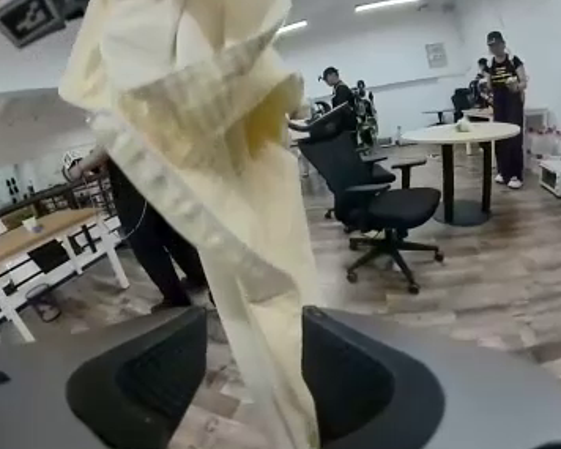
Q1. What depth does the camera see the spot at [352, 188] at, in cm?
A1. 127.1 centimeters

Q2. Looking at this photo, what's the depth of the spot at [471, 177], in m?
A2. 2.575 meters

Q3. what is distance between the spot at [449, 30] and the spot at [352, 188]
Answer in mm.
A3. 5594 millimeters

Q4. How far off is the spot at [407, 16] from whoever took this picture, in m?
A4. 3.668 meters

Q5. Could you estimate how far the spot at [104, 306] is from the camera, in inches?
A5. 62.0 inches

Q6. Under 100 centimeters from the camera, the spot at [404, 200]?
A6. no

